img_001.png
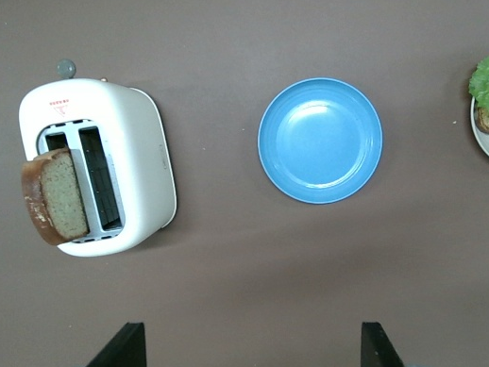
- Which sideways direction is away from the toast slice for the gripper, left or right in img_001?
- Right
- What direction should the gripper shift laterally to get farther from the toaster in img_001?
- Right
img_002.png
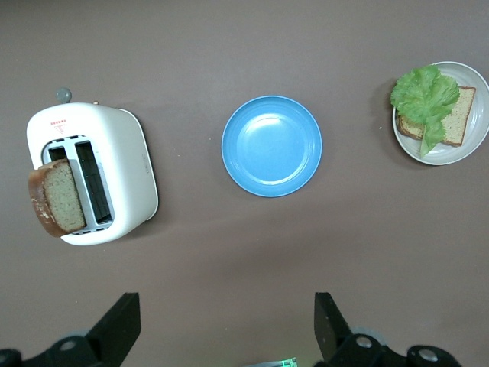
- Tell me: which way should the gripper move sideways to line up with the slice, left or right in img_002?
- Left
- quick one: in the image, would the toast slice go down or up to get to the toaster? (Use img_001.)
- Up
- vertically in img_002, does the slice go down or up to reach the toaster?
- Up
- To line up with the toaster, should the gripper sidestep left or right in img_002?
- Left
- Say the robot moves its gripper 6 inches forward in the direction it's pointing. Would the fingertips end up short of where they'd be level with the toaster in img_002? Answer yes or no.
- Yes
